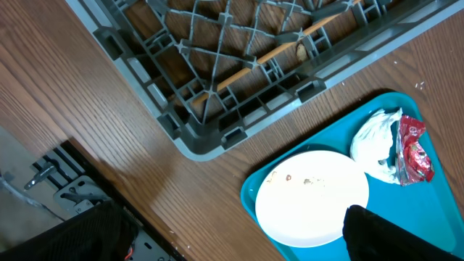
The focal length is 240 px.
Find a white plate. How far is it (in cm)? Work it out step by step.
Pixel: (315, 184)
Edge pixels: (275, 240), (345, 156)
Size in the image = √((345 − 275)² + (240 − 156)²) = 109 px
Real size ≈ 18.6 cm
Distance = focal length × real size / size in the image = 240 × 18.6 / 109 = 41.0 cm
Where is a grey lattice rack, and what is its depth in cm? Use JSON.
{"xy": [204, 135], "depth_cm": 30.2}
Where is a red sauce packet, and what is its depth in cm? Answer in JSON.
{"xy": [415, 169], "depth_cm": 37.7}
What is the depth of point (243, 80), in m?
0.324
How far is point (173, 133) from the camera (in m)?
0.256
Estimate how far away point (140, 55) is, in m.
0.275
